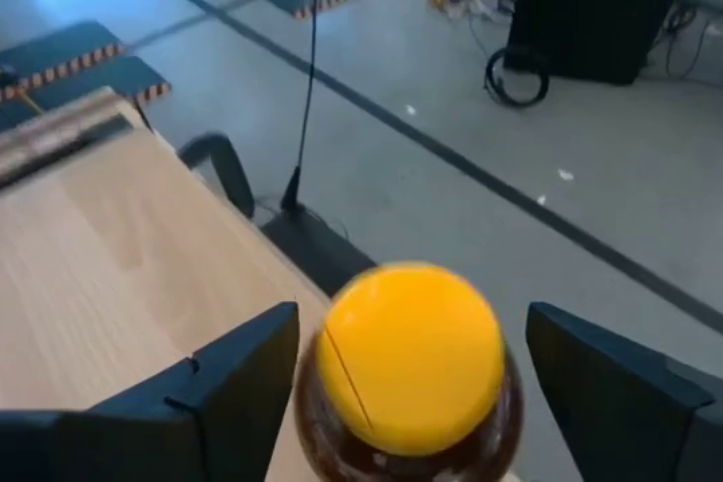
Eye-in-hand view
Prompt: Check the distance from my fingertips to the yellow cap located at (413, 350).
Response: 1.6 cm

